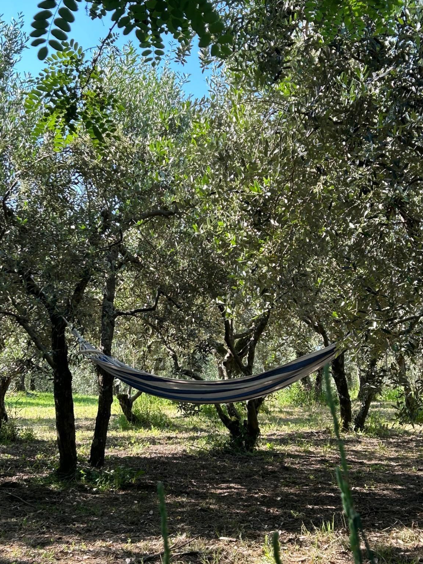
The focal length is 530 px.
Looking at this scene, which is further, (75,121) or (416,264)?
(75,121)

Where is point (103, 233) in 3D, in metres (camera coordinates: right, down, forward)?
(-1.01, -0.45, 4.93)

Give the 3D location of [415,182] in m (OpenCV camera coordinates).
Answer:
(1.07, -0.52, 2.76)

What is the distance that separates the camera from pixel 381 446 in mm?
7659

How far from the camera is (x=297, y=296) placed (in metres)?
3.85

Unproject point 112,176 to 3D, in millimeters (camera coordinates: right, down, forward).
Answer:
(-929, -980, 4933)

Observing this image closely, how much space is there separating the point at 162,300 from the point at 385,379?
2.87 m

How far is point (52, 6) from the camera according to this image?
190 cm

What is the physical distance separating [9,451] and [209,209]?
16.6 ft

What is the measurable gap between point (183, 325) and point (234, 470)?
77.6 inches

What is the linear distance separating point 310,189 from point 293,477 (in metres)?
3.77

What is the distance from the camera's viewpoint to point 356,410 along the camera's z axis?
954 centimetres

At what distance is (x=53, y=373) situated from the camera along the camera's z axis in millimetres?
5617

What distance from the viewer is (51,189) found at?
4.82 metres

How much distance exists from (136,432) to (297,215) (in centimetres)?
695

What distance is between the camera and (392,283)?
309 cm

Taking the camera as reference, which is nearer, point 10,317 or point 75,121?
point 75,121

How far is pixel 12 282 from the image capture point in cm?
444

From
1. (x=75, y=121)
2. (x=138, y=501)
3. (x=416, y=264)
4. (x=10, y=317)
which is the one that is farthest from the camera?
(x=10, y=317)

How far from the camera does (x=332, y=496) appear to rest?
16.3ft

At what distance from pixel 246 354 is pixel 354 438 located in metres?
2.21

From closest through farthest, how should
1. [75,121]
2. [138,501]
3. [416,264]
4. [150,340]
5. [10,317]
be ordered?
[416,264]
[75,121]
[138,501]
[10,317]
[150,340]

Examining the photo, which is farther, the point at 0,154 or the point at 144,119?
the point at 144,119
